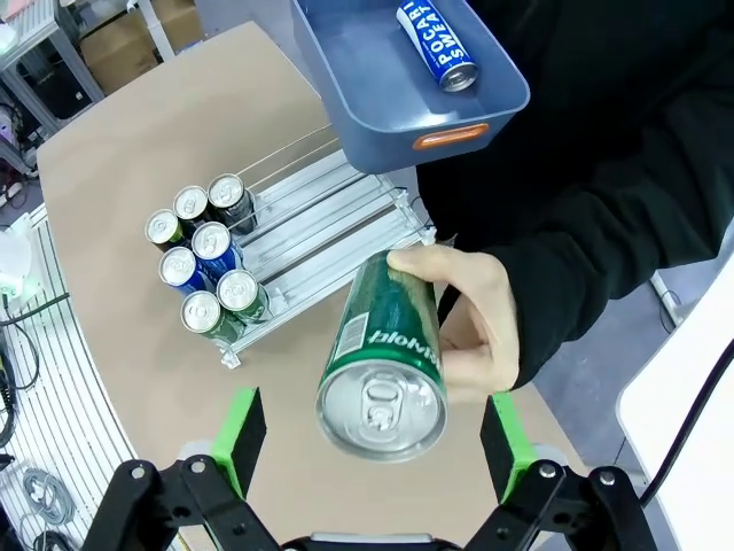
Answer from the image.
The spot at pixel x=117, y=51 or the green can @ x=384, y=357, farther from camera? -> the spot at pixel x=117, y=51
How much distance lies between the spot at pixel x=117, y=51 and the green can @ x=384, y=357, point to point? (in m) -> 2.02 metres
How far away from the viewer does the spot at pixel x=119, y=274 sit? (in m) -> 0.63 metres
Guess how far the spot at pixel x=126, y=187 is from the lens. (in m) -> 0.67 metres
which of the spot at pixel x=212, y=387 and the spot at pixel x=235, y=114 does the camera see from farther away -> the spot at pixel x=235, y=114
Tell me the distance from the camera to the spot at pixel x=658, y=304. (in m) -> 1.62 metres
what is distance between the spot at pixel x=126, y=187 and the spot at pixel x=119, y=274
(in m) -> 0.17 metres
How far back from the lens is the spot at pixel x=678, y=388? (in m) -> 0.61 metres
